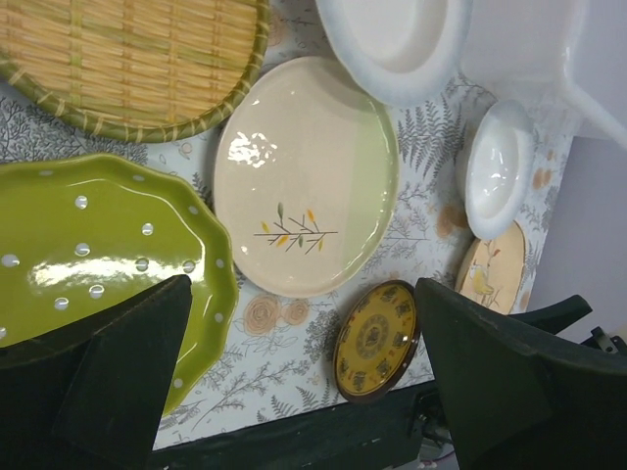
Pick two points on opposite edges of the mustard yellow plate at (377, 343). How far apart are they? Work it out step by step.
Physical size ≈ 14.9 cm
Opposite edges: (349, 399), (407, 283)
Size in the image = √((407 − 349)² + (399 − 283)²) = 130 px
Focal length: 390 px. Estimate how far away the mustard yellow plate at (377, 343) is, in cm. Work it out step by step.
Depth = focal length × physical size / size in the image = 390 × 14.9 / 130 = 44.7 cm
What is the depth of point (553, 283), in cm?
76.5
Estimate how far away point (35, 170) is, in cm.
20.4
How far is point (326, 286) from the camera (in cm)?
37.8
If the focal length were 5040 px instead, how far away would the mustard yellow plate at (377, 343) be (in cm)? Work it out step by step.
Depth = focal length × physical size / size in the image = 5040 × 14.9 / 130 = 577.7 cm
